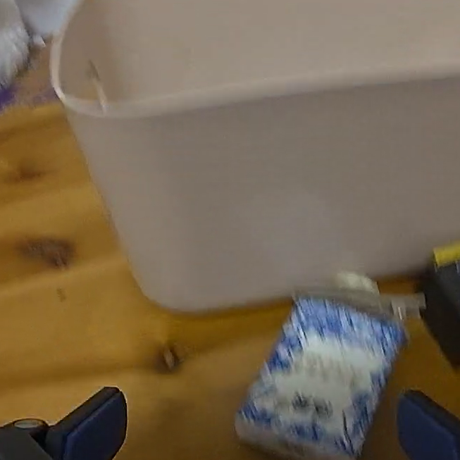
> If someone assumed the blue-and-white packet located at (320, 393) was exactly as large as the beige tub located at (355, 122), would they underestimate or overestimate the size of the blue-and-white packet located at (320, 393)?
overestimate
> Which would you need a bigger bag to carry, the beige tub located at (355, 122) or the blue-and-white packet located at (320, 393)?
the beige tub
